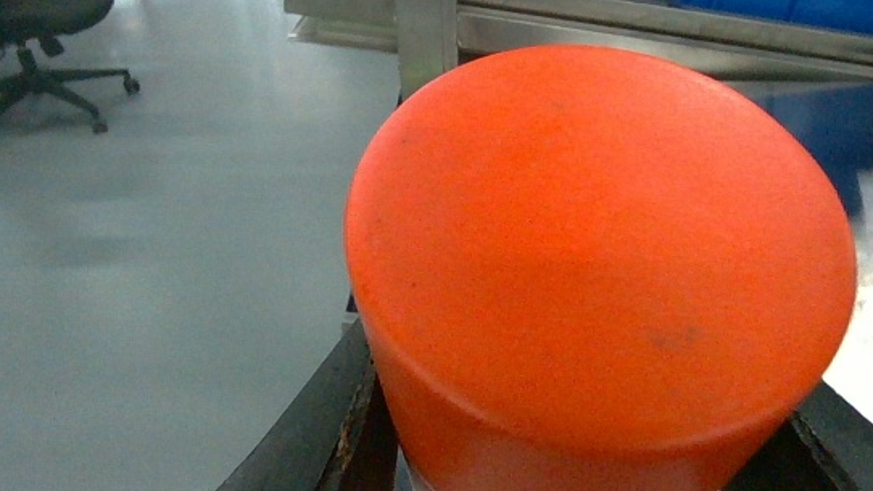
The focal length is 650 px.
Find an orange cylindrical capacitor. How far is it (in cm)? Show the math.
Location: (603, 261)
Endpoints: (355, 297), (854, 297)
Span in the image = 854 - 355 = 499 px
Real span ≈ 4.9 cm
Depth = focal length × real span / span in the image = 650 × 4.9 / 499 = 6.4 cm
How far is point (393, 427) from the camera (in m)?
0.08
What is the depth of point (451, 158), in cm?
6.5
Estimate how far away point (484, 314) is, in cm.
6.0
